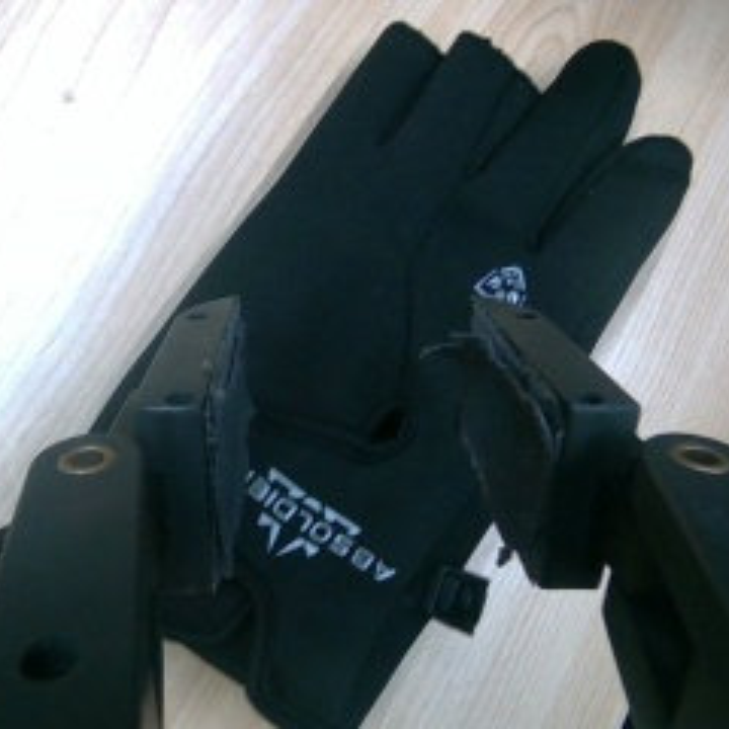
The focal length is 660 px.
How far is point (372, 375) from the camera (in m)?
0.172
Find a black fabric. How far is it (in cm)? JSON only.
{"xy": [463, 189], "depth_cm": 19.1}
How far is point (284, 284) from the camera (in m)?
0.180
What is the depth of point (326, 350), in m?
0.174
